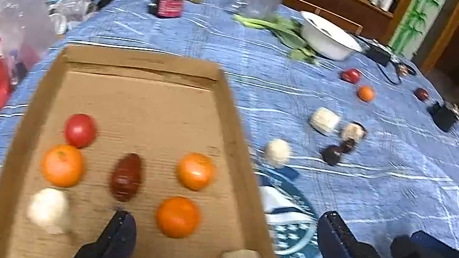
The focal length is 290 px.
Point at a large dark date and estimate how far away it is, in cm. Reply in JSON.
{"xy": [125, 177], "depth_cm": 21.7}
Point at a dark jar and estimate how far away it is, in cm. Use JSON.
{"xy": [168, 3], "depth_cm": 48.6}
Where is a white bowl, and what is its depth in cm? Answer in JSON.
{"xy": [327, 39], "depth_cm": 52.9}
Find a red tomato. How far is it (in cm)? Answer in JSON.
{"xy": [80, 129], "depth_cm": 23.4}
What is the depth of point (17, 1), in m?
0.52
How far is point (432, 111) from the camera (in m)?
0.57
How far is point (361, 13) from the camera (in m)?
1.01
